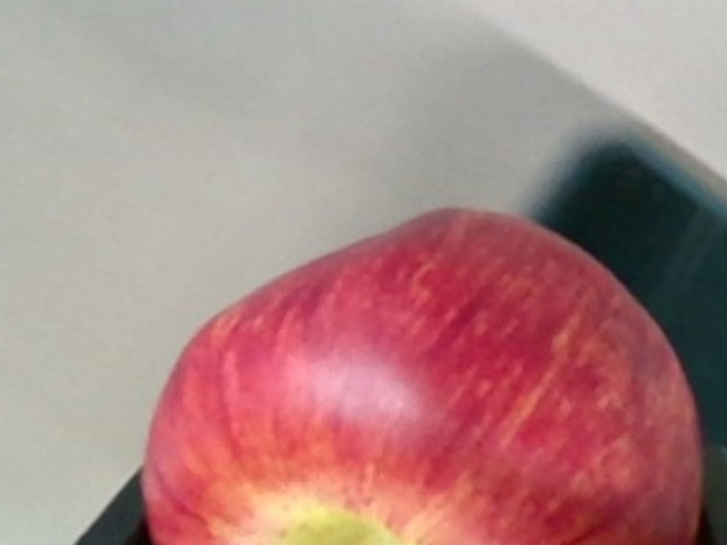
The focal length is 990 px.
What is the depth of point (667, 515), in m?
0.118
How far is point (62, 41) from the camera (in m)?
0.404
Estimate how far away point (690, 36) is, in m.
0.353
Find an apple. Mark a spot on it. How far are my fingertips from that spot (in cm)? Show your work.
Where the fingertips would meet: at (440, 514), depth: about 16.4 cm
Apple: at (424, 460), depth: about 11.1 cm
Forward = object depth - fingertip depth = 11.1 - 16.4 = -5.3 cm
Right of the fingertips: about 0.2 cm
Down from the fingertips: about -2.6 cm
Total distance = sqrt(forward^2 + right^2 + down^2) = sqrt((-5.3)^2 + 0.2^2 + (-2.6)^2) = 5.9 cm
